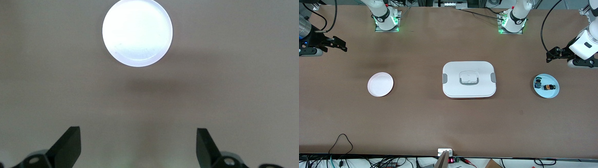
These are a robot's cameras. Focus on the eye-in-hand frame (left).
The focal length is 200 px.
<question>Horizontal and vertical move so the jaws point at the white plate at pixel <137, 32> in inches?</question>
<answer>left by 1.1 and up by 3.7</answer>
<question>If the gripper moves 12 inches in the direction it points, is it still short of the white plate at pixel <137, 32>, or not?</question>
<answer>Yes.</answer>
